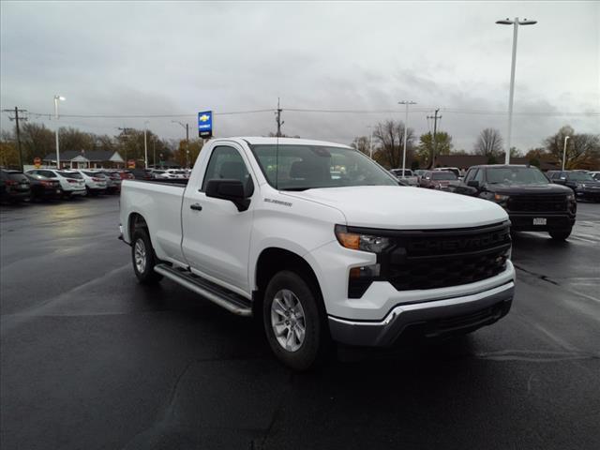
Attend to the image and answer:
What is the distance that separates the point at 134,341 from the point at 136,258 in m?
2.61

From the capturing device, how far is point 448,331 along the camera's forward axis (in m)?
3.13

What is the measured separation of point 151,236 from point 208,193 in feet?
8.48

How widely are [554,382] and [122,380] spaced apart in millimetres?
3493

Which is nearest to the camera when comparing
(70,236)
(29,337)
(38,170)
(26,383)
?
(26,383)

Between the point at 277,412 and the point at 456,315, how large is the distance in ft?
4.76

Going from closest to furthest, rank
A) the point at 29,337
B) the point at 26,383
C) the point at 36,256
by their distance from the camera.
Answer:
1. the point at 26,383
2. the point at 29,337
3. the point at 36,256

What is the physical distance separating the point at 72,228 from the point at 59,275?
282 inches

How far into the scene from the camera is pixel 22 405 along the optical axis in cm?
326

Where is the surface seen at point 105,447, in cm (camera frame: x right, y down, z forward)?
(-122, 139, 274)

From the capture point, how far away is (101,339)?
450 cm

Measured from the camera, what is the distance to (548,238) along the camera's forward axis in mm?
11141

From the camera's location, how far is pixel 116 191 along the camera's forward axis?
115ft

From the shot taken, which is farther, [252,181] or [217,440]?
[252,181]

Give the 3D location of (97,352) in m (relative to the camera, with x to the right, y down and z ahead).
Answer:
(-1.93, 1.21, 4.19)

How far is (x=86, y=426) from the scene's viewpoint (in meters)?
2.97

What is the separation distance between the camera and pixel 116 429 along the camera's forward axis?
292 cm

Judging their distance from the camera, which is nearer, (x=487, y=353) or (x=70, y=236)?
(x=487, y=353)

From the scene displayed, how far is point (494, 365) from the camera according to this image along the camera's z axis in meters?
3.80

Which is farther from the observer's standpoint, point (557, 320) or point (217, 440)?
point (557, 320)

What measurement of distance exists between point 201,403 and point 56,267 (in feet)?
19.9

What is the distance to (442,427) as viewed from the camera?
290 centimetres

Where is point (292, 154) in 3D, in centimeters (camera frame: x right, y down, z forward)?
(-8, -74, 455)
